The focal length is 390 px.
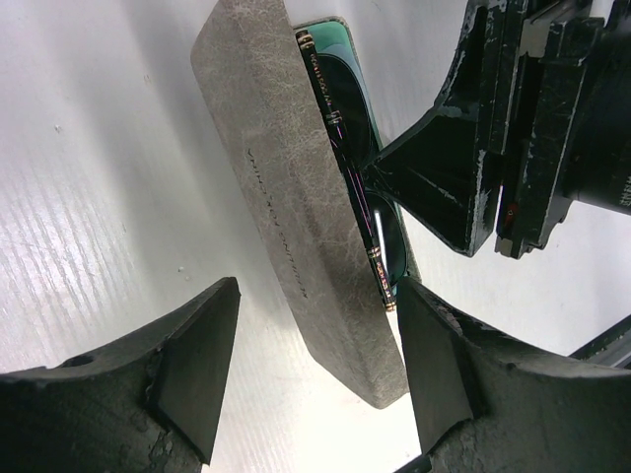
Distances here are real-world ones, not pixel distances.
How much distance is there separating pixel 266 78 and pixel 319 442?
0.710ft

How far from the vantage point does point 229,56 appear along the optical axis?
0.440ft

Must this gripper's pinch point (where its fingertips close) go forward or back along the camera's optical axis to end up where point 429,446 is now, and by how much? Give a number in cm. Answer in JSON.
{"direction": "back", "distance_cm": 4.5}

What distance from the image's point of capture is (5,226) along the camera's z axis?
0.16 m

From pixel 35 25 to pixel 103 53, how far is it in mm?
24

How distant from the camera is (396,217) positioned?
211mm

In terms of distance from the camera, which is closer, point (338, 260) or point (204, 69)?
point (338, 260)

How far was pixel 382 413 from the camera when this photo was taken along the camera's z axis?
0.26 meters

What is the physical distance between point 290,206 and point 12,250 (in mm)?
123

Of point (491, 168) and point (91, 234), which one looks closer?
point (491, 168)

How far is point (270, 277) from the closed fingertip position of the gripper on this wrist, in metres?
0.07

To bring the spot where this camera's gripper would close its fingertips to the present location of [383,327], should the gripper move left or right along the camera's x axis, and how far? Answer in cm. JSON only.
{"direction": "right", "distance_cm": 2.6}

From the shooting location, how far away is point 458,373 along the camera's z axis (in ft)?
0.26

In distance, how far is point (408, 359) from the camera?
4.95 inches

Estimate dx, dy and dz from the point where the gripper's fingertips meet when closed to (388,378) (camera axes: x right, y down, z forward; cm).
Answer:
(2.9, 3.7, 0.2)

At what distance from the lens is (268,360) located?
0.714 feet

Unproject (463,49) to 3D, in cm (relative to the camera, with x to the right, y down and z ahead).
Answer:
(4.5, -5.9, 12.0)

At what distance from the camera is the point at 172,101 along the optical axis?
179 mm

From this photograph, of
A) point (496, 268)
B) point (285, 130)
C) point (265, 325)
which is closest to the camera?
point (285, 130)

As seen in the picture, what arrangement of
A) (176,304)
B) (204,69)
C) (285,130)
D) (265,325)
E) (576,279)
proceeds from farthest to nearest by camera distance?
1. (576,279)
2. (265,325)
3. (176,304)
4. (204,69)
5. (285,130)

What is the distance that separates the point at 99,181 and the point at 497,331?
17.0cm

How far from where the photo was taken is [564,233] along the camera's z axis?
12.31 inches

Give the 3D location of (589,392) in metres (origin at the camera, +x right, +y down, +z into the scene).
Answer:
(0.031, 0.018, 0.044)

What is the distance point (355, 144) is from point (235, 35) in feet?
0.29

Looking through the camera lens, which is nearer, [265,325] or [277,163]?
[277,163]

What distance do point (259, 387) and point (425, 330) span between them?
0.14 meters

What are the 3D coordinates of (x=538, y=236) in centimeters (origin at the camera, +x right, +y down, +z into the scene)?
(7.8, 0.0, 13.7)
